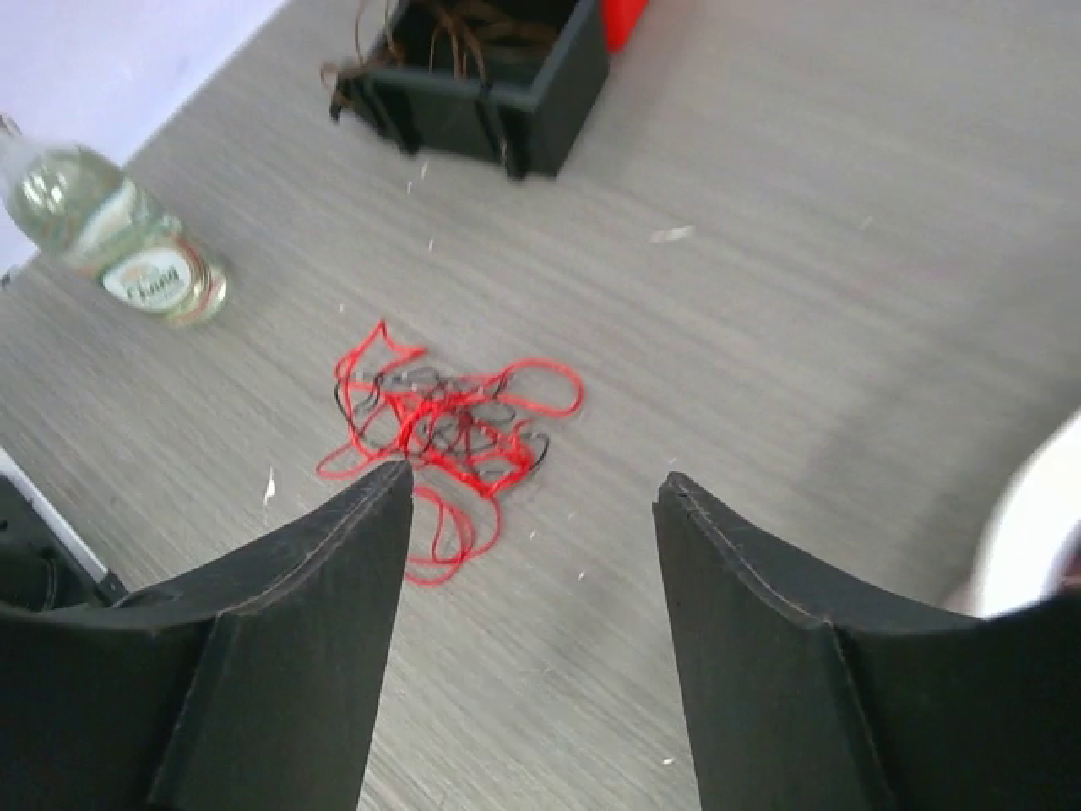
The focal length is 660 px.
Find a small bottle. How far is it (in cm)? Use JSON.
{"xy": [73, 201], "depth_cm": 36.0}
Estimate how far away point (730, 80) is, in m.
0.445
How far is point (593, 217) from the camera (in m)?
0.425
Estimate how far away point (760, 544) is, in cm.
9.9
